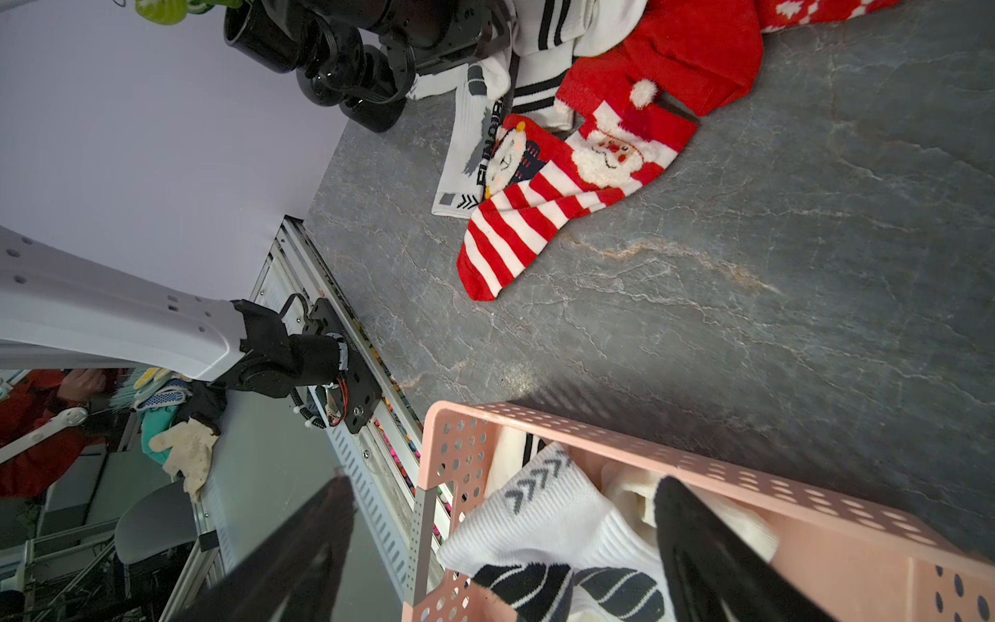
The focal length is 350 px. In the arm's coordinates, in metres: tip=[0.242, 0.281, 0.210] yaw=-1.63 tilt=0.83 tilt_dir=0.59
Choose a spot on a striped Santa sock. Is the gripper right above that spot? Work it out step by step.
Striped Santa sock: pixel (554, 180)
Where the gripper would land: (649, 416)
Gap right in the image ≈ -0.061 m
Gap up in the image ≈ 0.182 m
Image right, in the arm's axes = (cos(yaw), sin(yaw)) = (cos(-1.63), sin(-1.63)) = (-0.059, -0.998)
Image up, in the arm's axes = (-sin(yaw), cos(yaw)) = (0.998, -0.059)
Move = gap right × image right + gap up × image up = -0.061 × (-0.059, -0.998) + 0.182 × (0.998, -0.059) = (0.185, 0.050) m
New position = tip + move = (0.242, 0.281) + (0.185, 0.050) = (0.427, 0.331) m
Length of the move = √(0.185² + 0.050²) = 0.192 m
Lined up (within 0.02 m)? 0.192 ≥ 0.02, so no
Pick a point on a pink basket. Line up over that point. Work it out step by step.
Pink basket: pixel (862, 555)
Where the gripper would land: (649, 416)
Gap right in the image ≈ 0.106 m
Gap up in the image ≈ -0.061 m
Image right, in the arm's axes = (cos(yaw), sin(yaw)) = (cos(-1.63), sin(-1.63)) = (-0.059, -0.998)
Image up, in the arm's axes = (-sin(yaw), cos(yaw)) = (0.998, -0.059)
Move = gap right × image right + gap up × image up = 0.106 × (-0.059, -0.998) + (-0.061) × (0.998, -0.059) = (-0.067, -0.102) m
New position = tip + move = (0.242, 0.281) + (-0.067, -0.102) = (0.175, 0.179) m
Length of the move = √((-0.067)² + (-0.102)²) = 0.122 m
Already lined up (within 0.02 m)? 0.122 ≥ 0.02, so no
